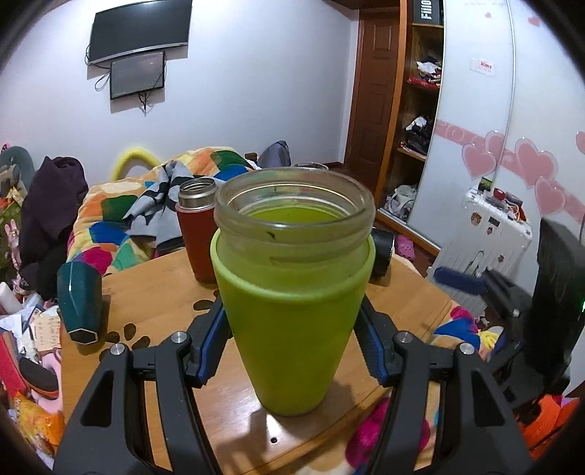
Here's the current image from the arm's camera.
**Question:** distance camera the point at x=371, y=124
**Answer:** Depth: 2.08 meters.

**Question:** What's the distance from my viewpoint to the point at x=157, y=164?
**Answer:** 1.44 meters.

**Question:** What's the z-distance of the point at x=371, y=164 from the camera?
**Answer:** 2.27 meters from the camera.

**Question:** what is distance of the point at x=374, y=132 to the camera
**Answer:** 2.08 meters from the camera.

**Question:** How far back from the lens is the point at x=256, y=103?
**Answer:** Looks like 1.67 meters.

**Question:** What distance separates the point at x=204, y=223 from the camera?
**Answer:** Its depth is about 0.24 meters.

**Question:** So how far away from us is the point at x=270, y=80 in this picture?
**Answer:** That's 1.60 meters.

